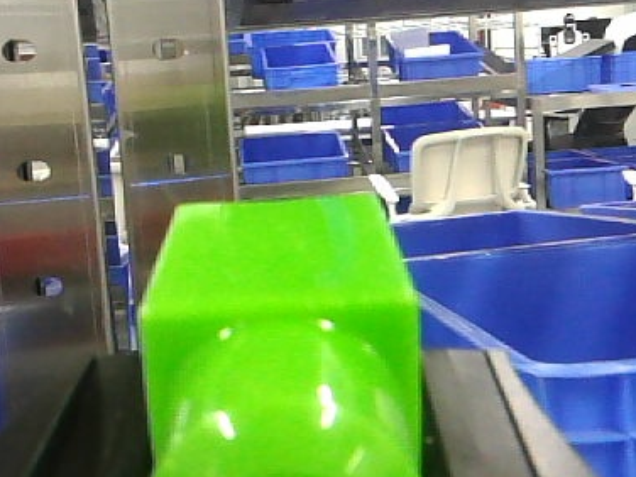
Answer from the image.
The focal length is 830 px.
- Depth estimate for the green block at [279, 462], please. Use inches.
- Approximately 3.1 in
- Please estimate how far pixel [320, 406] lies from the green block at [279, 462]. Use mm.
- Approximately 6 mm
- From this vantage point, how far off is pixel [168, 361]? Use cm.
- Approximately 8.8 cm
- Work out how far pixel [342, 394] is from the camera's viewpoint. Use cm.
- Approximately 8.3 cm
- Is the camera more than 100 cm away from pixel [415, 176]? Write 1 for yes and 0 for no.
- 1
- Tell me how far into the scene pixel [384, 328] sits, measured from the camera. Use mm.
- Approximately 90 mm
